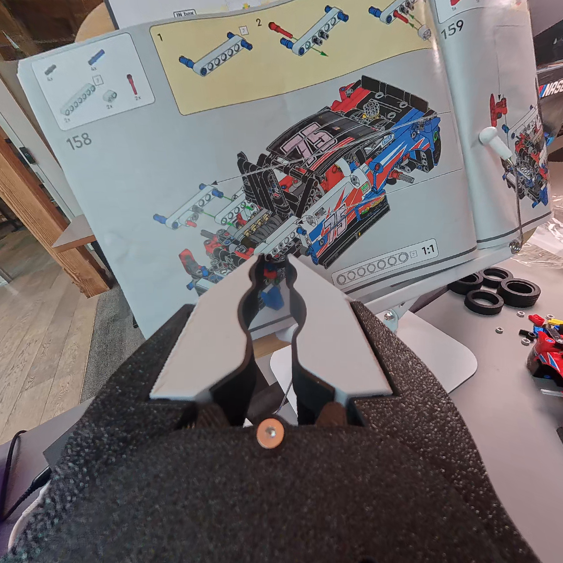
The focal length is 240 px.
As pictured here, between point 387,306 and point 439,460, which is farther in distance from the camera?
point 387,306

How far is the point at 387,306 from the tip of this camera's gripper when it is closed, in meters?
0.084

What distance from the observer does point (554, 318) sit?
0.313 m

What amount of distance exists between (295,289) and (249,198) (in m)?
0.076

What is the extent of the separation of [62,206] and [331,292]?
3.815 metres

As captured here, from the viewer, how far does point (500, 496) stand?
195 millimetres

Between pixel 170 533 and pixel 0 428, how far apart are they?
187.7cm

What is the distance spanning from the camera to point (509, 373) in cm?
27.0

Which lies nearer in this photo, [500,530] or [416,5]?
[500,530]

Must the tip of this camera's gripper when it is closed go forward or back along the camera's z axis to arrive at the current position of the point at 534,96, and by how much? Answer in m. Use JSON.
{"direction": "forward", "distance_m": 0.034}

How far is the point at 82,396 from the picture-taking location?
48.13 inches

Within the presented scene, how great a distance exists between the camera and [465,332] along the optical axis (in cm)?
32.3

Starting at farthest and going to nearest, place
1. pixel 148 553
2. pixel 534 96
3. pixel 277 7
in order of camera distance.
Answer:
pixel 534 96 → pixel 277 7 → pixel 148 553

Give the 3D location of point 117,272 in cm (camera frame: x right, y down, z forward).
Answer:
(-10.3, -0.6, 14.8)

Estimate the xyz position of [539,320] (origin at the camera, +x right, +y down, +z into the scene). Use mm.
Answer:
(338, 51, 309)

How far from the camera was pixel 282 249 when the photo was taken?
155 millimetres

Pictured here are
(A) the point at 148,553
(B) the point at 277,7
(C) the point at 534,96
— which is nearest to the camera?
(A) the point at 148,553

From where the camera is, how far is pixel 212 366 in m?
0.070

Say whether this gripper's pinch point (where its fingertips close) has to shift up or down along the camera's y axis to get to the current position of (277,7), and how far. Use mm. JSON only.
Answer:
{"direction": "up", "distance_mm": 148}

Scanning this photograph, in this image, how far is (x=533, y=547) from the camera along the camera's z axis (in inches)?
6.76

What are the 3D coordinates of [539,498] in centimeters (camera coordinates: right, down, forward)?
(20.7, 17.4, 19.0)

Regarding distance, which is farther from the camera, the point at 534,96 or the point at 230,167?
the point at 534,96

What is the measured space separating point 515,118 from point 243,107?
0.207 meters

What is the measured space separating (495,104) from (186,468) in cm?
27.4

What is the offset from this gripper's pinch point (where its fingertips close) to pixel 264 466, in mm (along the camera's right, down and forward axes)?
(-3, 51, -106)

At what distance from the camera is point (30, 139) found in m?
2.413

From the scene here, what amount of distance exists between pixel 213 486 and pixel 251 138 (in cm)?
16.2
